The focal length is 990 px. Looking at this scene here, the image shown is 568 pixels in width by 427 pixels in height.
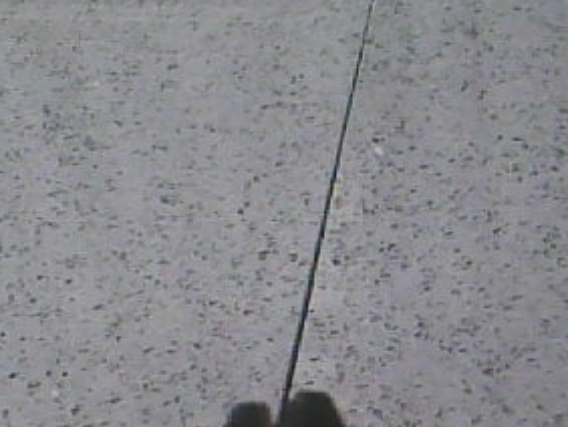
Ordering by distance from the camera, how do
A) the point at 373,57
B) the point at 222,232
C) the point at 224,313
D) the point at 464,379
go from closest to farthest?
the point at 464,379 → the point at 224,313 → the point at 222,232 → the point at 373,57

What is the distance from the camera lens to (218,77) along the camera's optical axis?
39.6 centimetres

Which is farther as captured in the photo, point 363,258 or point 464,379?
point 363,258

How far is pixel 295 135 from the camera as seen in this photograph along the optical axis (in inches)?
14.29

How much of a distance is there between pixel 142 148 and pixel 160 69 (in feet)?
0.167

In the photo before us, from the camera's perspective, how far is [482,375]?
27.7cm

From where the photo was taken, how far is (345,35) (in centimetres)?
40.9

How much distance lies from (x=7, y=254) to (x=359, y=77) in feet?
0.490

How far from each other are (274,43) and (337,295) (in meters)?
0.144

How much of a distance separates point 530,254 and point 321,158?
0.084 metres

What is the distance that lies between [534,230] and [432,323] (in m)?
0.050

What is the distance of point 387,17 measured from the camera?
41.6cm

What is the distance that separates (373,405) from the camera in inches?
10.77

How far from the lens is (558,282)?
29.9cm

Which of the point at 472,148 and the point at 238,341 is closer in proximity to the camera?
the point at 238,341

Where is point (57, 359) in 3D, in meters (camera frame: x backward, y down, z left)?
(-0.298, 0.044, 0.068)

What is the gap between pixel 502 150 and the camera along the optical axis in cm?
34.6

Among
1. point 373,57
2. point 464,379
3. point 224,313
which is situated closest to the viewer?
point 464,379

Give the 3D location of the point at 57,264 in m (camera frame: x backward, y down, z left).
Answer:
(-0.327, 0.017, 0.075)

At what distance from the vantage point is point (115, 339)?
301 mm

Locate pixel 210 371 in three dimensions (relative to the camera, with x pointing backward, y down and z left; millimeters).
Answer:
(-288, 46, 21)

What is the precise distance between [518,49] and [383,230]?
0.113 m

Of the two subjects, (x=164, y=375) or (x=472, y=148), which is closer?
(x=164, y=375)
